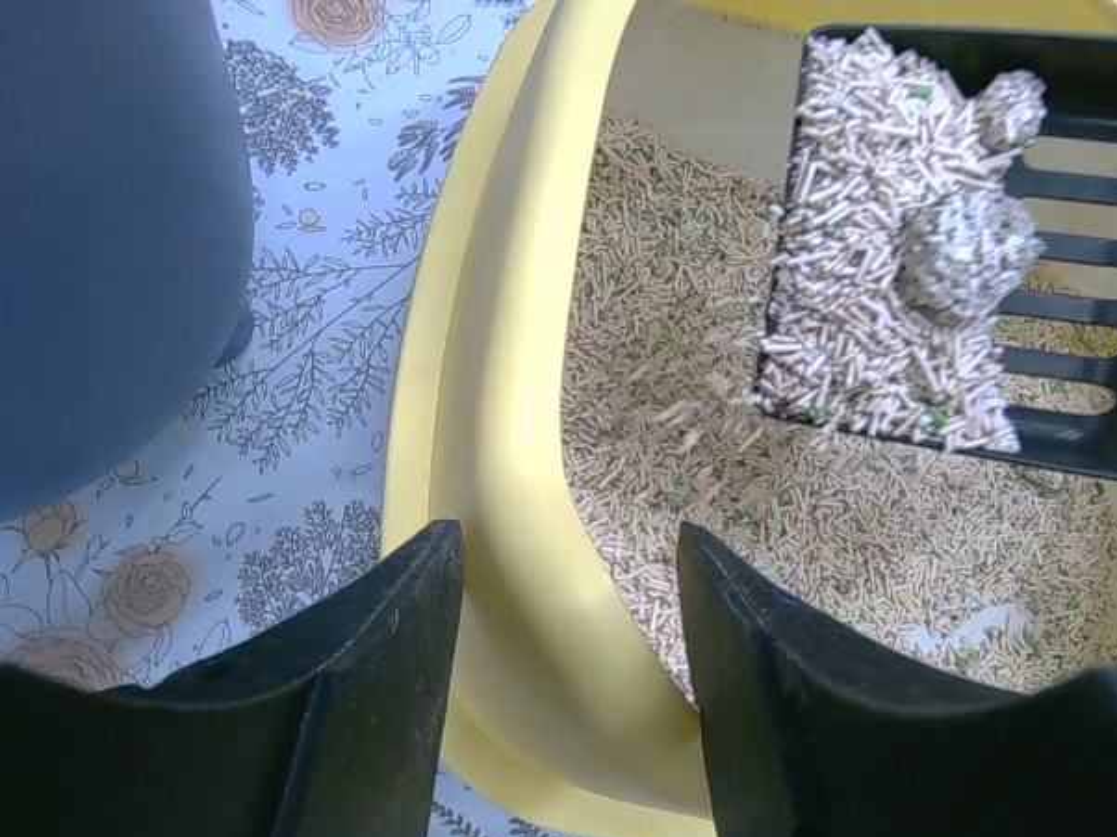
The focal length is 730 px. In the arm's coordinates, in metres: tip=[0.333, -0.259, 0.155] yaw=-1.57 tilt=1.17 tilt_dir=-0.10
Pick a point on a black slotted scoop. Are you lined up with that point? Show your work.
Black slotted scoop: at (1116, 88)
Where the gripper would land if lowered vertically: (572, 540)
Gap right in the image ~ 0.129 m
Gap up in the image ~ 0.112 m
Image right, in the arm's axes = (cos(yaw), sin(yaw)) = (cos(-1.57), sin(-1.57)) = (0.001, -1.000)
Image up, in the arm's axes = (-sin(yaw), cos(yaw)) = (1.000, 0.001)
Move = gap right * image right + gap up * image up = 0.129 * (0.001, -1.000) + 0.112 * (1.000, 0.001) = (0.112, -0.129) m
Goal = tip + move = (0.333, -0.259) + (0.112, -0.129) = (0.445, -0.388) m
Distance to move = sqrt(0.112**2 + (-0.129)**2) = 0.171 m
Lined up (within 0.02 m)? 0.171 >= 0.02, so no
